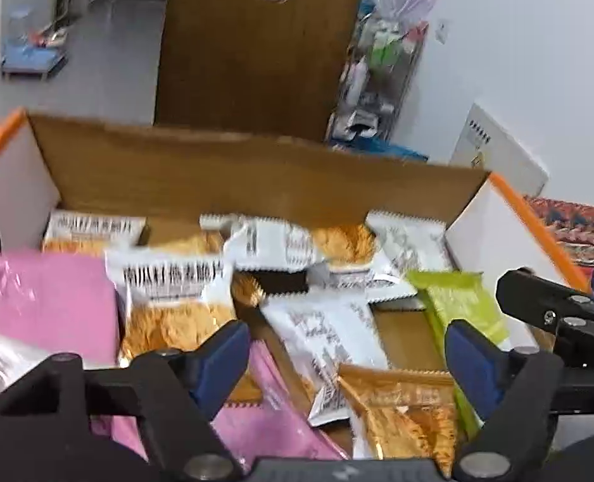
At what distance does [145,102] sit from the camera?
7.068 feet

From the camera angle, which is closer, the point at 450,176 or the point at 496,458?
the point at 496,458

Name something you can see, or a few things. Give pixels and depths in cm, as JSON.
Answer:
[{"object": "orange-gold snack packet", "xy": [403, 415], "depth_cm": 18.9}, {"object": "green bar", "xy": [457, 302], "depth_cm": 26.8}, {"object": "open cardboard box", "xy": [251, 178], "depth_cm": 29.5}]

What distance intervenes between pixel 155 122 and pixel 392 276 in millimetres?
775

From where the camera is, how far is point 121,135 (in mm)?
269

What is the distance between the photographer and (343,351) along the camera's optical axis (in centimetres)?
21.7

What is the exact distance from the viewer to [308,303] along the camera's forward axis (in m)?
0.241

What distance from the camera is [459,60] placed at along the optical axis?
4.562ft

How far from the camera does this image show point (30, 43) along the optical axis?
84.47 inches

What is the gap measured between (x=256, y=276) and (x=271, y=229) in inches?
1.08

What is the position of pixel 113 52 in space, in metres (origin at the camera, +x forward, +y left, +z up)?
(2.614, 1.166, 1.140)

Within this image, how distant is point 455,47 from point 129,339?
4.972ft

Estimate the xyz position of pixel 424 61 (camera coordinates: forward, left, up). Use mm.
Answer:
(1634, -468, 672)

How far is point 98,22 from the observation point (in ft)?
10.121

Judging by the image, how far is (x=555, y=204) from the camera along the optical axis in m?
0.463

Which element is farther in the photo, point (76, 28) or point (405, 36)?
point (76, 28)

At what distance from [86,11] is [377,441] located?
13.082 ft

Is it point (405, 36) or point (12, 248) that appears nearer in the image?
point (12, 248)
